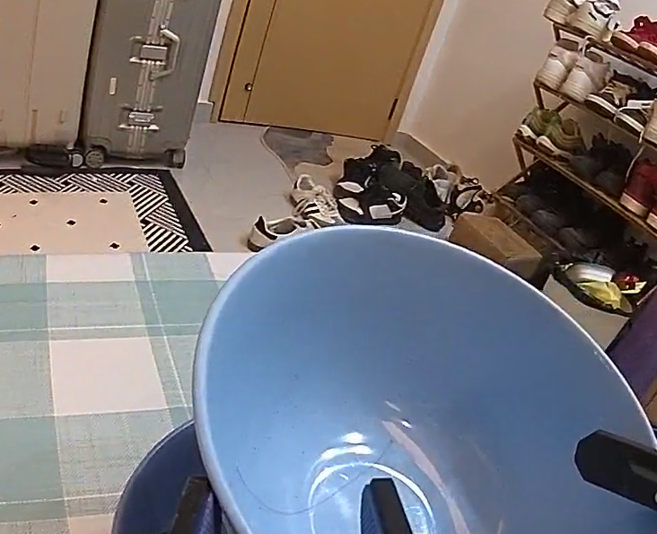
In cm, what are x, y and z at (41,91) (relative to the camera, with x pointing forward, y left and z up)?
(173.6, 101.0, 67.3)

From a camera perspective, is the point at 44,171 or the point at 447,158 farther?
the point at 447,158

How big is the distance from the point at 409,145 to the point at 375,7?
0.87 meters

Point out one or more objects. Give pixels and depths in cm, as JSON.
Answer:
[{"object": "loaded shoe rack", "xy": [633, 118], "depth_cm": 168.2}]

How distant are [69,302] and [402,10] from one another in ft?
9.44

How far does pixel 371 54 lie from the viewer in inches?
116.94

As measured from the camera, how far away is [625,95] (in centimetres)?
175.2

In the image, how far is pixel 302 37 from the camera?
274.2cm

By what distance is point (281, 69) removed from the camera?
281.1 cm

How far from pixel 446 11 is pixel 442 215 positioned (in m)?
1.46

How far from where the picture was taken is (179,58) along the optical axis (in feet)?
6.24

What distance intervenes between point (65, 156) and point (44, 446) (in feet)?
5.99

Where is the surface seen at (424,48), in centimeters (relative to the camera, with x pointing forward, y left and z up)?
(309.1, -57.5, 131.3)

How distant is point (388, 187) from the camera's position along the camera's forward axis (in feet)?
7.94

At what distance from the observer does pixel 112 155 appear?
203.2cm

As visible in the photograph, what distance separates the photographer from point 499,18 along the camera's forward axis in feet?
8.91

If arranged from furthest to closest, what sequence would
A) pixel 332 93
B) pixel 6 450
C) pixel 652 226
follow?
pixel 332 93 → pixel 652 226 → pixel 6 450

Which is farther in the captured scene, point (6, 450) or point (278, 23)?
point (278, 23)
